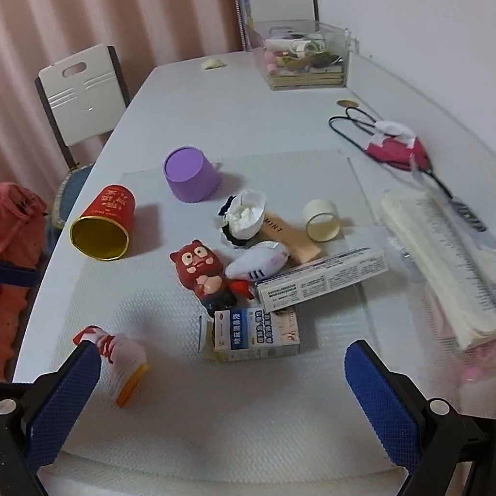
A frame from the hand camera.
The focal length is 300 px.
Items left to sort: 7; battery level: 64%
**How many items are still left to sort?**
There are 7 items left to sort.

**will need to grip the purple cup seen at <191, 173>, how wide is it
Round it.**
3 inches.

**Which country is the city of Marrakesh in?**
Morocco

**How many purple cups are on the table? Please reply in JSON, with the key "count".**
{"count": 1}

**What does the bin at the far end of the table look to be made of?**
It looks like it's made of clear plastic.

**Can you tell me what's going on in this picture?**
A gripper with two blue-padded fingers is over a white table scattered with small items, including cups, little cartons and a red toy figure, with a chair and a pinkish curtain in the background.

